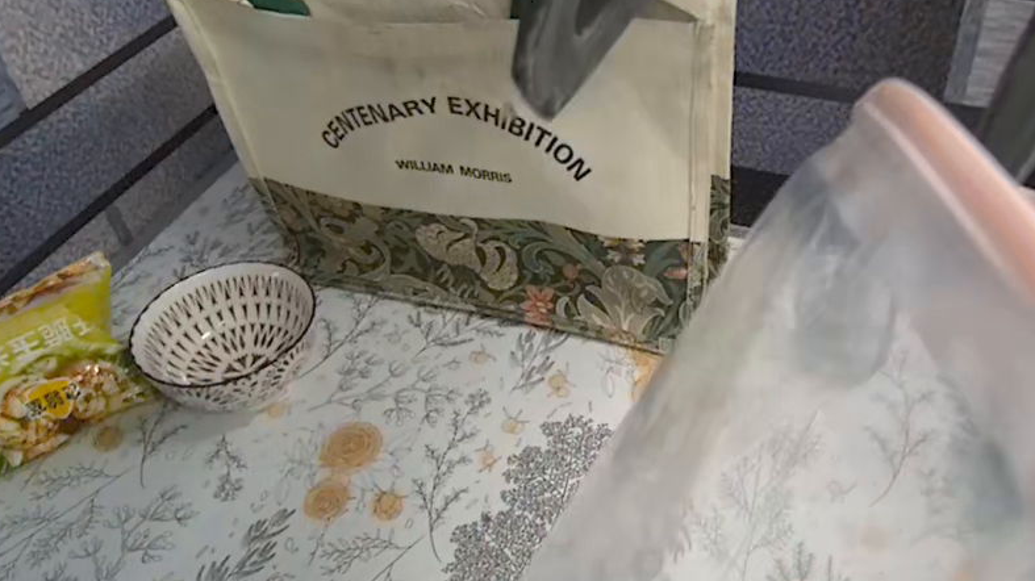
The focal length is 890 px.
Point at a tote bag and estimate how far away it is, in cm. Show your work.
Pixel: (439, 199)
Opposite edges: (196, 55), (728, 162)
Span in pixels = √((728 − 196)² + (162 − 55)²) = 543 px
Real span ≈ 35.0 cm
Depth = focal length × real span / span in pixels = 890 × 35.0 / 543 = 57.4 cm
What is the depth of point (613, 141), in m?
0.55
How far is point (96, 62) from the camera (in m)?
0.70
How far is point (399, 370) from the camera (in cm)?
63.2
